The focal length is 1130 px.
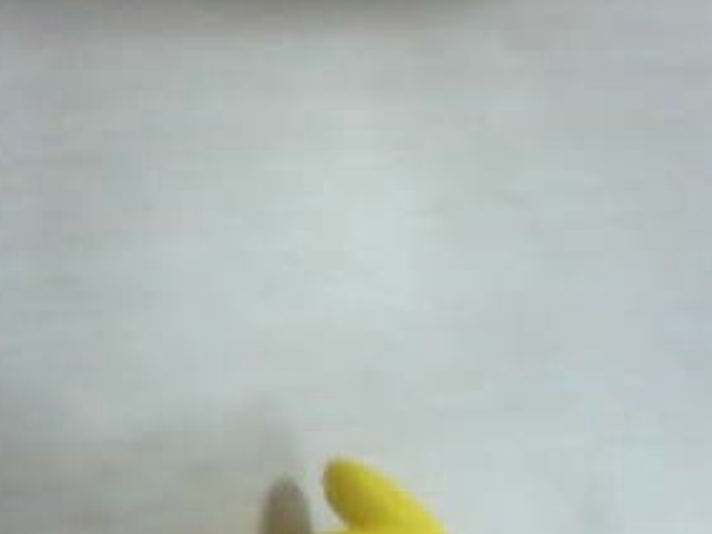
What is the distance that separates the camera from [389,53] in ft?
0.462

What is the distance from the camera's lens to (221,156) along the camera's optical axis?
12.8cm

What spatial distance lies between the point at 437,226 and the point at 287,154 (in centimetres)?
2.1

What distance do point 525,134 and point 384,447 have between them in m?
0.046

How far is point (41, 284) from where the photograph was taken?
116 mm

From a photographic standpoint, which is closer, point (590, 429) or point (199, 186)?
point (199, 186)

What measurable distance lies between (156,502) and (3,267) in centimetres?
2.9

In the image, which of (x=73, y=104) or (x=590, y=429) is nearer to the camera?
(x=73, y=104)

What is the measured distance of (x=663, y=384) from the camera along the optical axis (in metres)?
0.153

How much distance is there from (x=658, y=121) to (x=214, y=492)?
3.23 inches

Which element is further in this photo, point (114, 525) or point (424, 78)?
point (424, 78)

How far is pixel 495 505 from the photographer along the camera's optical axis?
0.450 ft

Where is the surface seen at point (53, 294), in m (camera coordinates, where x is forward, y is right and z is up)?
(0.116, -0.031, -0.003)

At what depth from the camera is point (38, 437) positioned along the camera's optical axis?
113 mm

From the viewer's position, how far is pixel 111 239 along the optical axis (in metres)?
0.120

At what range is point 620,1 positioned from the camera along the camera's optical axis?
0.525 ft

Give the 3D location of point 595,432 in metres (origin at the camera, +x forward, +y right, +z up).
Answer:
(0.146, 0.031, -0.021)

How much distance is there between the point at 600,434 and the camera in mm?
147

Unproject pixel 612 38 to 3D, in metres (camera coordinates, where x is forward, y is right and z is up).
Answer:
(0.159, 0.035, 0.031)

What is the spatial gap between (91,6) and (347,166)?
34 millimetres

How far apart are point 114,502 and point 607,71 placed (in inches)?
3.47
